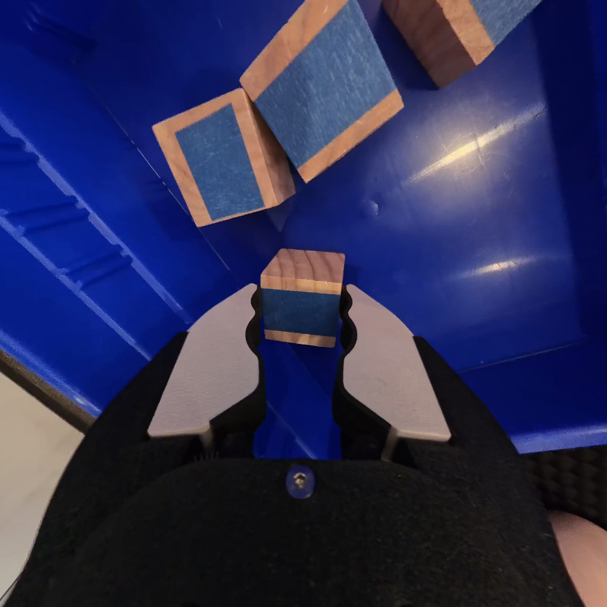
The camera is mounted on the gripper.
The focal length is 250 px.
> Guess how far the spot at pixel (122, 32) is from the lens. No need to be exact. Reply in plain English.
Somewhere near 11 centimetres.
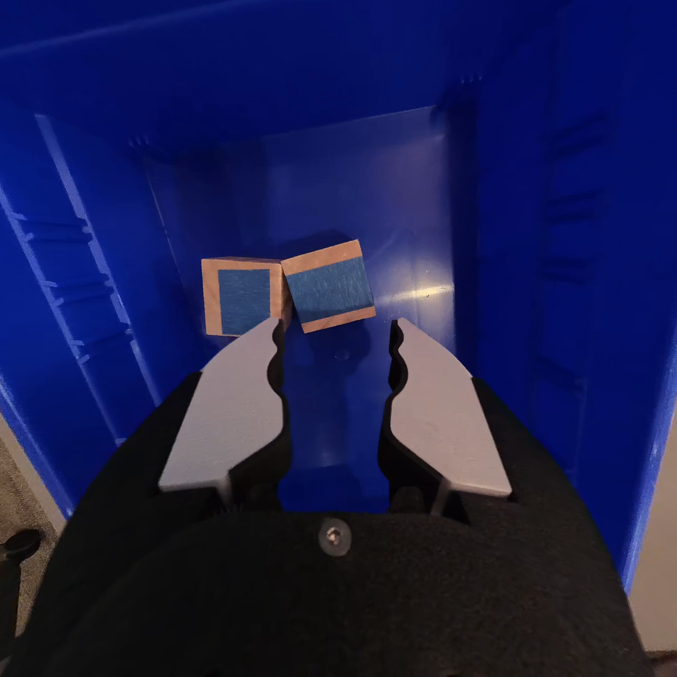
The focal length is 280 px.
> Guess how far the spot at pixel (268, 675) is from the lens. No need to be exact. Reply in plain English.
Somewhere near 4 centimetres.
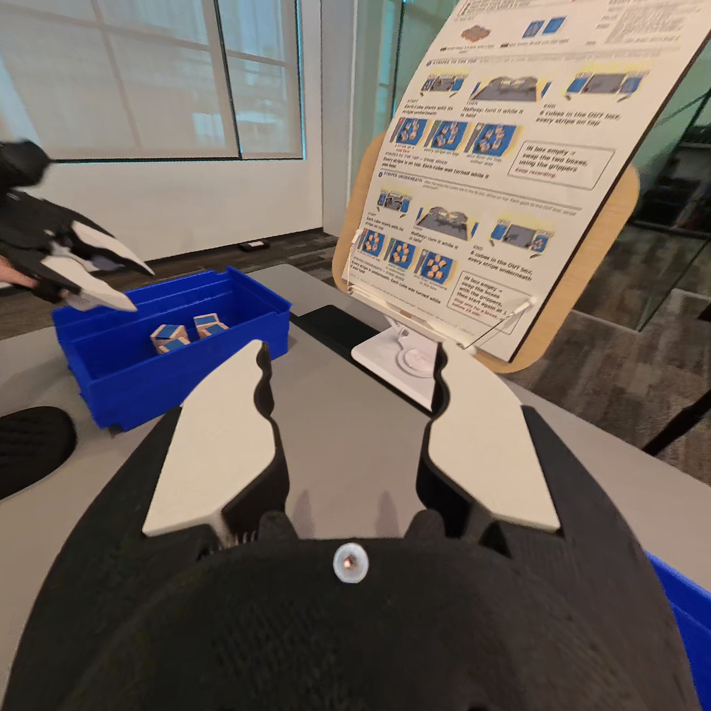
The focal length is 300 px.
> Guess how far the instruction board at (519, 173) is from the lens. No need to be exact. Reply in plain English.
Somewhere near 32 centimetres.
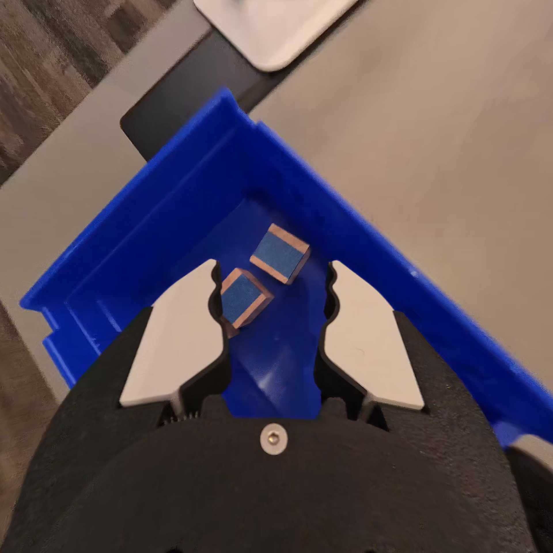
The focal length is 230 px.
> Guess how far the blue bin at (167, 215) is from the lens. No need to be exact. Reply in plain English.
Somewhere near 20 centimetres.
